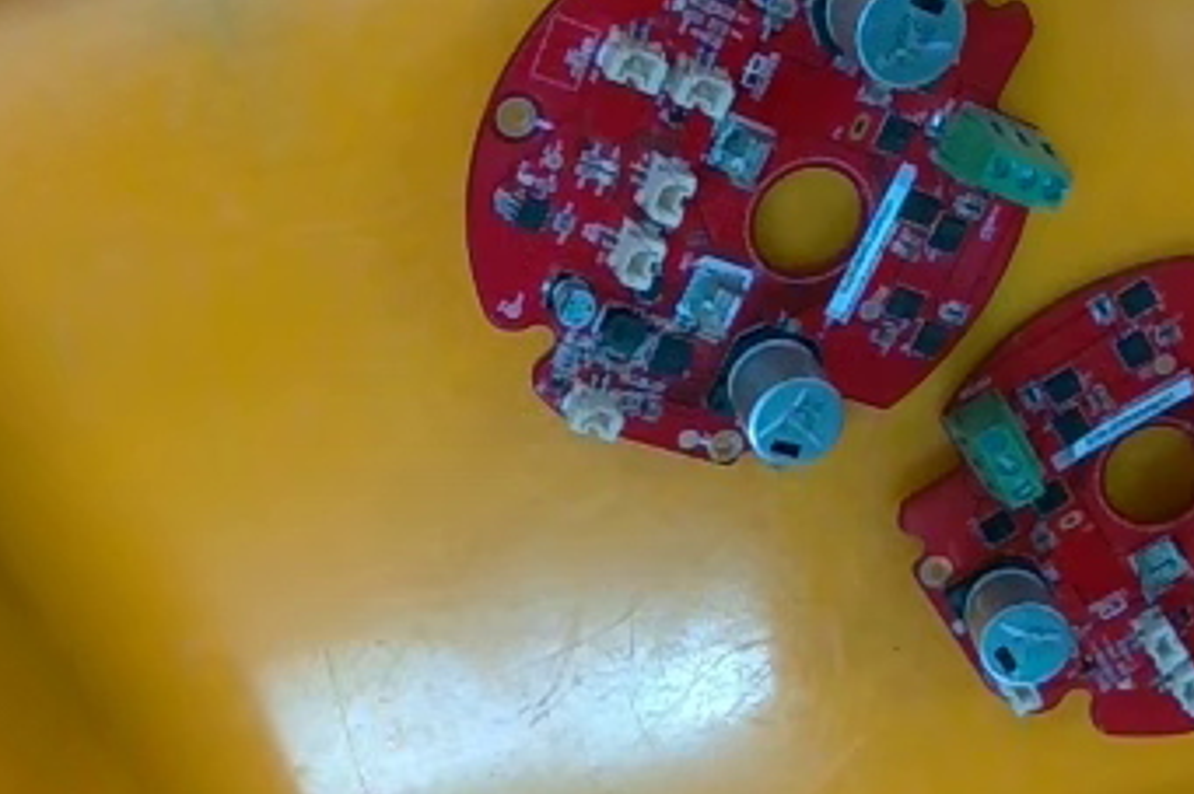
the silver cylinder at pixel column 782, row 403 - width	0.6 inches
the silver cylinder at pixel column 782, row 403 distance to camera	8.5 inches
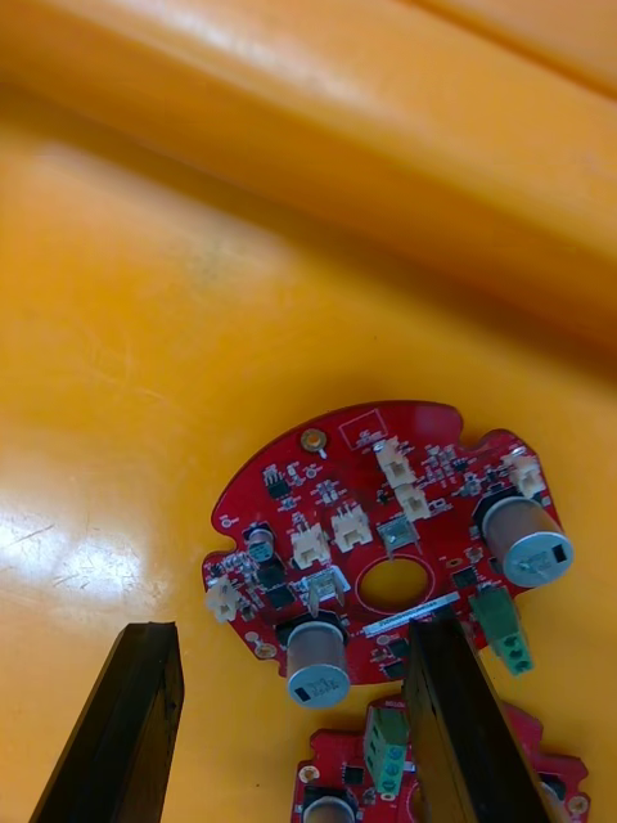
the circuit board at pixel column 327, row 504 distance to camera	4.8 inches
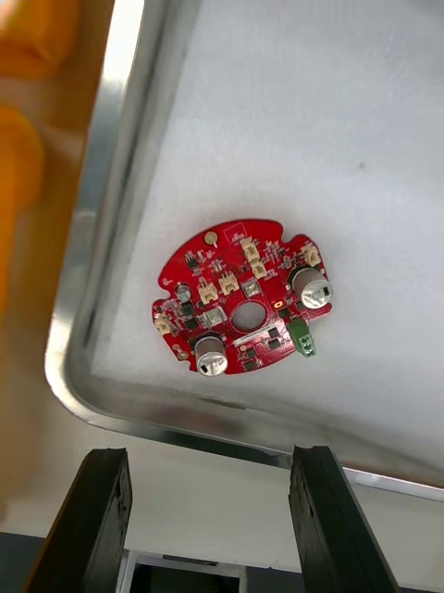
the metal tray at pixel column 143, row 54 distance to camera	5.5 inches
